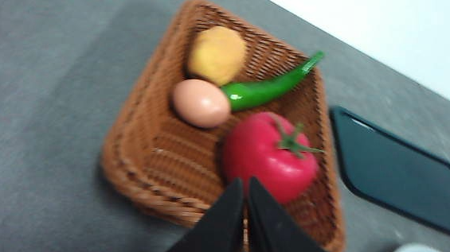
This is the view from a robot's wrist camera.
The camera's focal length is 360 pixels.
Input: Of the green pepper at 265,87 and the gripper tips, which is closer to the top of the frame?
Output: the green pepper at 265,87
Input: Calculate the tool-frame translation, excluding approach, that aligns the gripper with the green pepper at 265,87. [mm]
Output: 22 millimeters to the right; 60 millimeters down
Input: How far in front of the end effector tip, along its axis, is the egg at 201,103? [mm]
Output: 210 millimeters
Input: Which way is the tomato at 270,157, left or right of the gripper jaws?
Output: right
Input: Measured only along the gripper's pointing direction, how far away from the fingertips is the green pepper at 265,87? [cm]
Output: 29.4 centimeters
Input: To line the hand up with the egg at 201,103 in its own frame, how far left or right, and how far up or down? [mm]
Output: 43 millimeters to the left; 49 millimeters down
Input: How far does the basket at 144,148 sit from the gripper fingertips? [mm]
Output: 198 millimeters
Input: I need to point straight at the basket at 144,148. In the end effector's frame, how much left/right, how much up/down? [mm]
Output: 85 millimeters to the left; 71 millimeters down
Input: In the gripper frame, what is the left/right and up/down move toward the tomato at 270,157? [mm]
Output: 19 millimeters to the right; 72 millimeters down
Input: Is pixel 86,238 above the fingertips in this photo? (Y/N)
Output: N
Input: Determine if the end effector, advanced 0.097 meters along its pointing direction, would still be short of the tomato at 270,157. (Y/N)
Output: Y
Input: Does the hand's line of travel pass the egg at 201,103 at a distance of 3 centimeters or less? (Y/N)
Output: N
